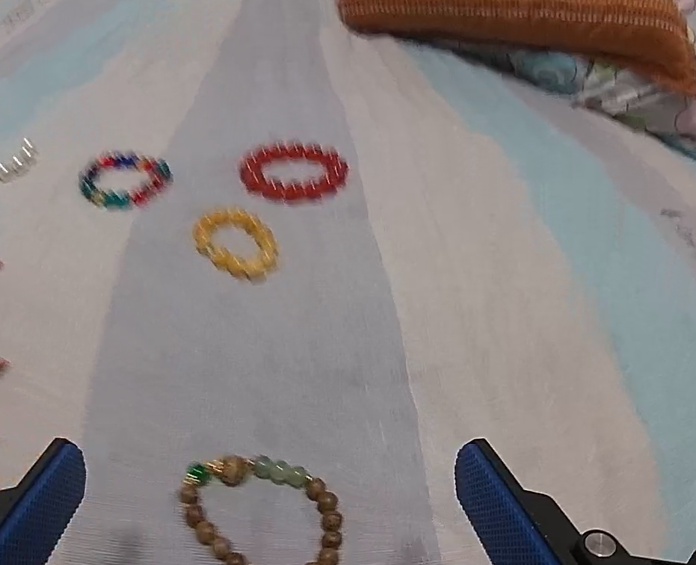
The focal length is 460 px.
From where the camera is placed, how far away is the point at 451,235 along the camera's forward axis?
30.6cm

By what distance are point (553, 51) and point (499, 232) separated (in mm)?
569

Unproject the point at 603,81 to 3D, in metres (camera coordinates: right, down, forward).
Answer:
(0.448, -0.344, 0.647)

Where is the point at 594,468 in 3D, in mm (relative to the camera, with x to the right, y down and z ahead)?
(127, 88, 194)

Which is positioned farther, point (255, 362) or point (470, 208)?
point (470, 208)

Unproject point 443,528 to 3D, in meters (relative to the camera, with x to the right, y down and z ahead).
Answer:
(0.042, 0.097, 0.165)

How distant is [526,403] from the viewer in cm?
21.7

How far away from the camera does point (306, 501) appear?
0.164 metres

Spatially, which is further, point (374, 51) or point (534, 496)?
point (374, 51)

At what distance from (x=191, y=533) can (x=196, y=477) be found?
0.076 ft

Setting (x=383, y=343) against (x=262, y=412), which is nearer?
(x=262, y=412)

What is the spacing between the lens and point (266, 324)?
0.223m

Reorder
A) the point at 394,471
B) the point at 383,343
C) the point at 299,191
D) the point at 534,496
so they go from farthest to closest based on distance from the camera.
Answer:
the point at 299,191, the point at 383,343, the point at 394,471, the point at 534,496

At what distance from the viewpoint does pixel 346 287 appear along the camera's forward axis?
0.829 feet

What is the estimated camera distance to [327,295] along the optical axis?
24.5 cm

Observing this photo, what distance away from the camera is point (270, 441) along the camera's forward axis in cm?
17.9

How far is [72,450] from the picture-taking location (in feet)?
0.299

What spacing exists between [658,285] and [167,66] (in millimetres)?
573

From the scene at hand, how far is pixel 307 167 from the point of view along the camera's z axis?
13.26 inches

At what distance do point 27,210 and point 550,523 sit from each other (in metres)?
0.321

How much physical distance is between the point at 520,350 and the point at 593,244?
0.157 metres

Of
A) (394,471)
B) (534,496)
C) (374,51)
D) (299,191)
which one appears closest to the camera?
(534,496)

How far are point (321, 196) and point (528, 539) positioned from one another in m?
0.265
